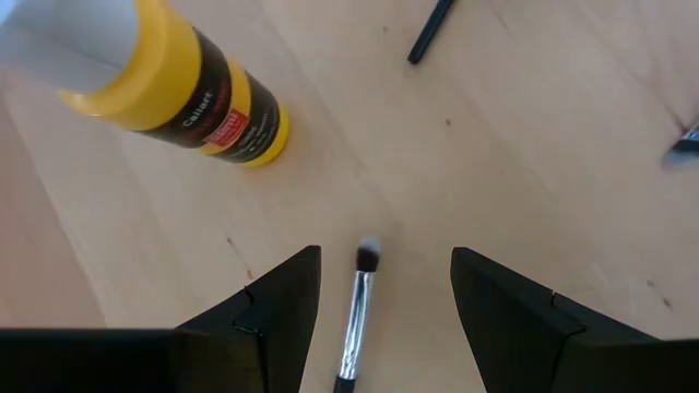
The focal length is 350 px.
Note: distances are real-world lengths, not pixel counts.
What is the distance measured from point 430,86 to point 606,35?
0.207 ft

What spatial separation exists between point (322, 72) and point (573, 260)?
0.119m

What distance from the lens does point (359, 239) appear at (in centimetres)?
13.9

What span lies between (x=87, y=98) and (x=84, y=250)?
122 millimetres

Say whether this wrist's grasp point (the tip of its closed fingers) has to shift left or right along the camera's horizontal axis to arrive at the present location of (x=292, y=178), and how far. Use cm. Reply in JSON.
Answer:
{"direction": "left", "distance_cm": 3.5}

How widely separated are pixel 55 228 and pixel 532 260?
0.705 ft

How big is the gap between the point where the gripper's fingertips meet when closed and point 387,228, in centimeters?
2.9

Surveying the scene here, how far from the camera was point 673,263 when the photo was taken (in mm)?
116

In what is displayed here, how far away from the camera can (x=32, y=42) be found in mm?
60

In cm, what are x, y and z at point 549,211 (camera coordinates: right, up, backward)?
(7.0, -0.4, -12.5)

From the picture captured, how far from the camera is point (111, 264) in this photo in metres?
0.163

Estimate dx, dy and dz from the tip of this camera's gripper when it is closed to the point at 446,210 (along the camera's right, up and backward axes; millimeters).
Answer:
(25, 15, -23)

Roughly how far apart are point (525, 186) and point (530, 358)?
76mm

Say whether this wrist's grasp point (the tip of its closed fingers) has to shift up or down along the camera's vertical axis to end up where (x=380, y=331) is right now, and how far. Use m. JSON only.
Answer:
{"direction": "down", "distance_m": 0.031}

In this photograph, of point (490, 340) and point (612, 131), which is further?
point (612, 131)

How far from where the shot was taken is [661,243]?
117mm

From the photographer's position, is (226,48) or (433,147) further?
(226,48)

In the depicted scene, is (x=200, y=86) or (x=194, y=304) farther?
(x=194, y=304)

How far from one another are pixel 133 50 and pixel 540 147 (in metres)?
0.126

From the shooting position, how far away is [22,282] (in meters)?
0.173

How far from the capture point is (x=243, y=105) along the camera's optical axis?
0.374 feet

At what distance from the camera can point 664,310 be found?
0.116m

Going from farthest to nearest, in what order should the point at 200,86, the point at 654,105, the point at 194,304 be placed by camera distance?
the point at 194,304 → the point at 654,105 → the point at 200,86

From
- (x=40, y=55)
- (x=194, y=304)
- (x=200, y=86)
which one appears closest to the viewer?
(x=40, y=55)

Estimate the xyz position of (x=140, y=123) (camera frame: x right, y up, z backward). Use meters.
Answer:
(-0.053, 0.019, -0.088)

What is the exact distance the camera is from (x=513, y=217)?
127 millimetres

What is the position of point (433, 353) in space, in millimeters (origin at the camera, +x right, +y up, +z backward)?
(30, -57, -131)
